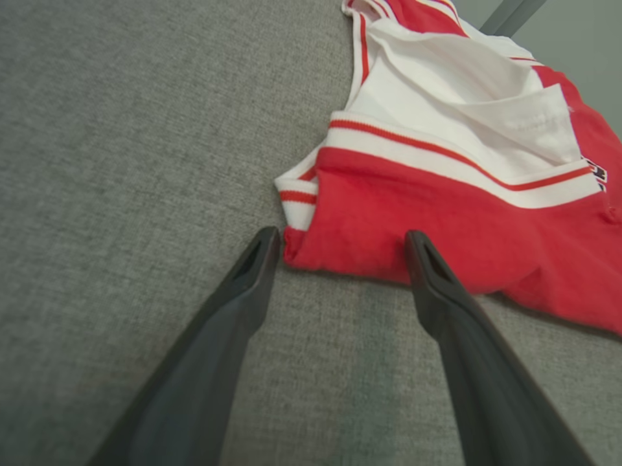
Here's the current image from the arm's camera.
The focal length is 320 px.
The camera sees point [556, 378] at a depth of 12 cm.
Point [127, 150] appears at a camera distance of 9 cm.
Point [611, 362] lies at roughly 13 cm from the camera.
The depth of point [258, 153] is 10 cm.
